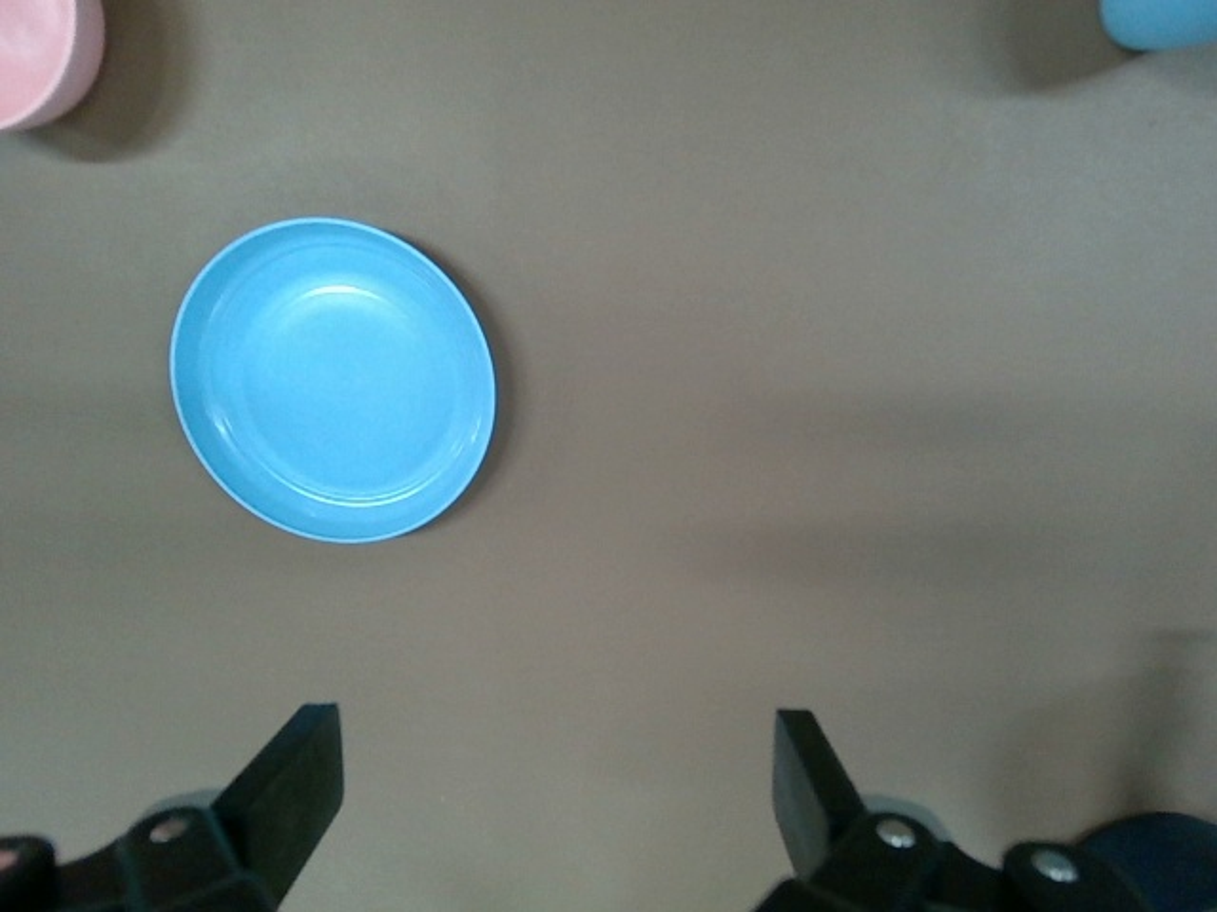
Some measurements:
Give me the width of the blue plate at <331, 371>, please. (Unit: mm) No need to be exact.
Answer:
About 197 mm.
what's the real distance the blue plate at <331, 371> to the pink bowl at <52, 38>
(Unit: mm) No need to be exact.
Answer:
About 232 mm.
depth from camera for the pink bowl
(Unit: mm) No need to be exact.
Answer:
About 409 mm.
